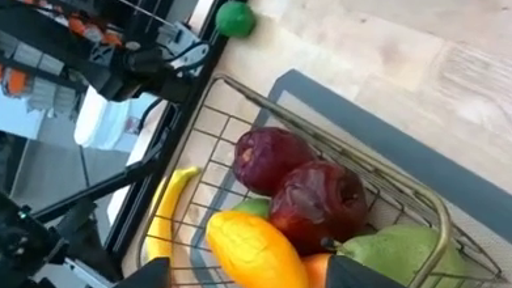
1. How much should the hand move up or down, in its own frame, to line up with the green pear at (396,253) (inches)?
The TCP, moving up or down in the end effector's frame to center on the green pear at (396,253), needs to go 2.6 inches down.
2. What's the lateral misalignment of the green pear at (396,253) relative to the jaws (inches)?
4.1 inches to the right, more or less.
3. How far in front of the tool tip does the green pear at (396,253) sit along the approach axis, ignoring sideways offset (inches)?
Approximately 5.3 inches.
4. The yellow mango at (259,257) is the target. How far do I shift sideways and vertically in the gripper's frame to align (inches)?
You'd move 1.1 inches to the right and 3.8 inches down.
